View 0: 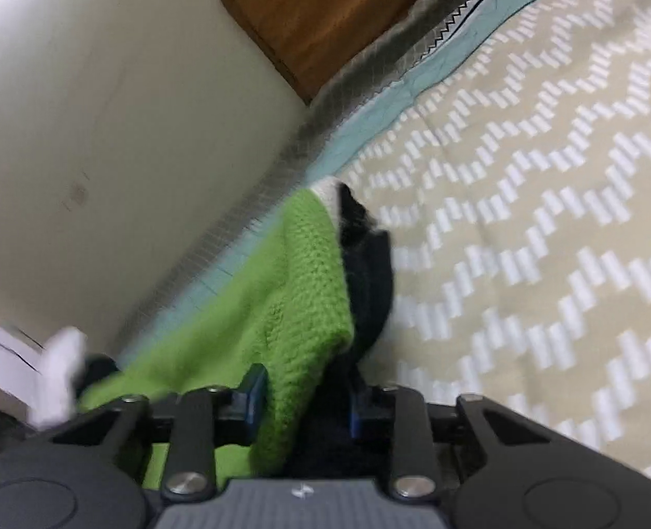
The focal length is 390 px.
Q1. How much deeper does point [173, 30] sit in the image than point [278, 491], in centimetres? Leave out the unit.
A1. 29.6

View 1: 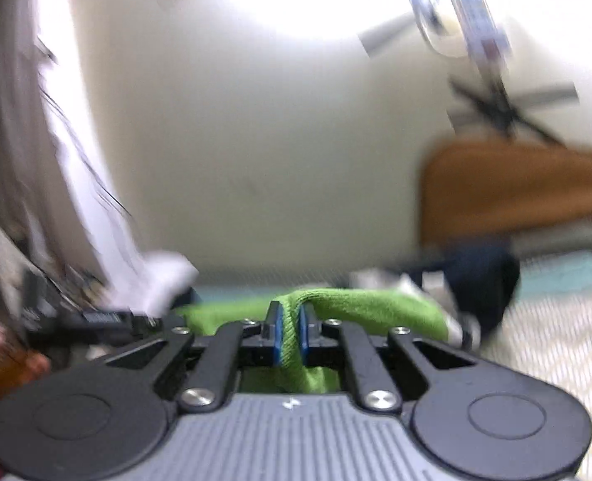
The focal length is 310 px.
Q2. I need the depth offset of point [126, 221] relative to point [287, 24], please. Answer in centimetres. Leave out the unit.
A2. 41.8

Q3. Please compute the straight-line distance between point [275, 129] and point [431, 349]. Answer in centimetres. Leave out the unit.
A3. 59.5

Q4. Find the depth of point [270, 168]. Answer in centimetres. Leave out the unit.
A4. 65.9

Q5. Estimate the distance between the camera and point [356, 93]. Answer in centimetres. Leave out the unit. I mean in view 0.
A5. 39.3

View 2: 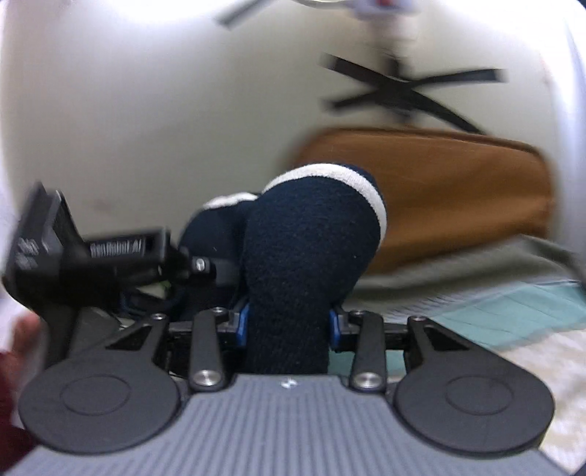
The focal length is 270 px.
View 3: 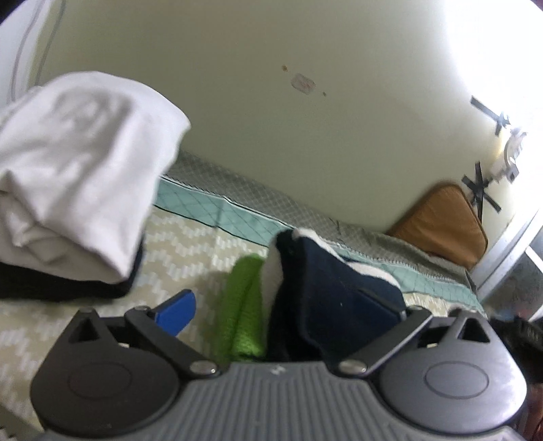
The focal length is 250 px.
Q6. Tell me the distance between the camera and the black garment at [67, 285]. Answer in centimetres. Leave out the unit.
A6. 14.1

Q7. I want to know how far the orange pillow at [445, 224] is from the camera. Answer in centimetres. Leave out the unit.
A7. 50.7

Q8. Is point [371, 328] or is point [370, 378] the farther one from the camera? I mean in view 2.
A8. point [371, 328]

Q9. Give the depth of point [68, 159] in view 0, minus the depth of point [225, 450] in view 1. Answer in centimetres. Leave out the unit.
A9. 39.1

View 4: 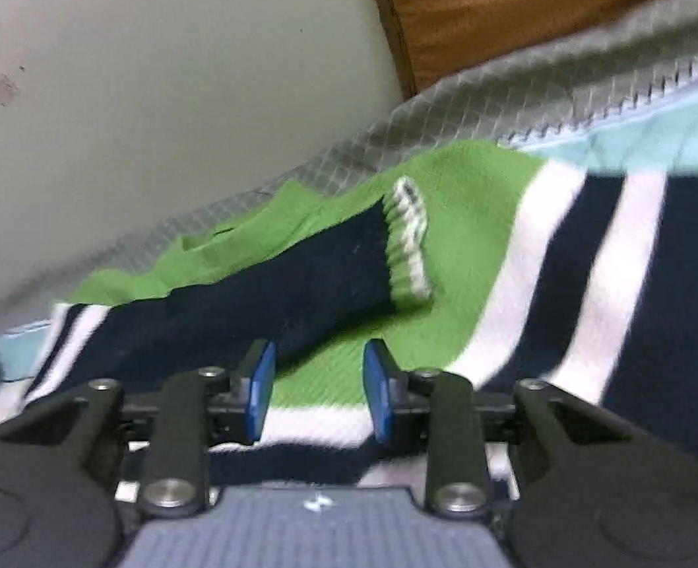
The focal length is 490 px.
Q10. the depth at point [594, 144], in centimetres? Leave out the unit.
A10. 24.8

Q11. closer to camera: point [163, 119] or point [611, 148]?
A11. point [611, 148]

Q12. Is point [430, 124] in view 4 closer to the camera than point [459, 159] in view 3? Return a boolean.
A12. True

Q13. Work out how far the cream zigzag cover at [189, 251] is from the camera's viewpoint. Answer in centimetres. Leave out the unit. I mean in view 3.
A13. 26.6

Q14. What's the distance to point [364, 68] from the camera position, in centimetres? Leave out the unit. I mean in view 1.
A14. 48.8

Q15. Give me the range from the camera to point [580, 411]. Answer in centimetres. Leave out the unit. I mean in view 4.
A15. 8.4

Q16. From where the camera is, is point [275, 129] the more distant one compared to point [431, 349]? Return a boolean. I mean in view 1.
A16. True

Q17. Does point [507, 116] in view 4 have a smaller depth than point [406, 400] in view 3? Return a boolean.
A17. False

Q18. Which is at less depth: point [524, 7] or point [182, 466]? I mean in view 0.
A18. point [182, 466]

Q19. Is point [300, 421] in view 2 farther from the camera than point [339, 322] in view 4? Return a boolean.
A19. False

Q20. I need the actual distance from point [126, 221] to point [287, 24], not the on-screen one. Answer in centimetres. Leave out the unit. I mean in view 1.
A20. 75.4

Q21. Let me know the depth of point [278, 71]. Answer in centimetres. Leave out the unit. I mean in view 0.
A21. 39.6

